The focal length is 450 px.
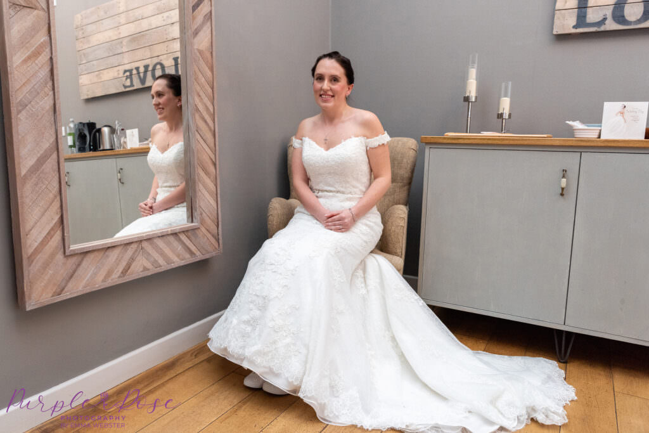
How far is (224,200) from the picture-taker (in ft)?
7.16

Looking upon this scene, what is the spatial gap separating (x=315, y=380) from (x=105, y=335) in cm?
84

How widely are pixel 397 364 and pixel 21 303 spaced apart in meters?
1.32

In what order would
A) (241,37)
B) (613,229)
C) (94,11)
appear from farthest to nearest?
(241,37), (613,229), (94,11)

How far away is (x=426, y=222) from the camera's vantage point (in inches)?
86.5

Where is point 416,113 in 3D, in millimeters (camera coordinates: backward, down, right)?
(-2678, -614, 551)

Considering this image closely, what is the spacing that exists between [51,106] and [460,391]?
1661 millimetres

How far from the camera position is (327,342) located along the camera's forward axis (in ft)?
5.15

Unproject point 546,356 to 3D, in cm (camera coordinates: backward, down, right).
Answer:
(-208, 65, 103)

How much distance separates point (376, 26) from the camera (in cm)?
274

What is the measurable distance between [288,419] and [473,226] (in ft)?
3.88

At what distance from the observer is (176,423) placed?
1.54 meters

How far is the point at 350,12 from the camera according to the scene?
111 inches

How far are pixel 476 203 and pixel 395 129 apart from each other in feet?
2.86

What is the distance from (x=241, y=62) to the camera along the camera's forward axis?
7.23 feet

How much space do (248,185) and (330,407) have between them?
47.8 inches

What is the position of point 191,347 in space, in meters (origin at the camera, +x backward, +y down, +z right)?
(-2.10, 0.61, -0.62)

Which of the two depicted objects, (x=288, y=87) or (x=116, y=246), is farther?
(x=288, y=87)

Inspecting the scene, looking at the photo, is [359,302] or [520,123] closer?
[359,302]

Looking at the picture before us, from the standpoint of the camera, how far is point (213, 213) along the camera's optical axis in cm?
206

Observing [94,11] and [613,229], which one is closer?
[94,11]

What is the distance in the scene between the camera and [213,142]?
202cm

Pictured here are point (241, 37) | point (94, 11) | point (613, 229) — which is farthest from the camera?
point (241, 37)
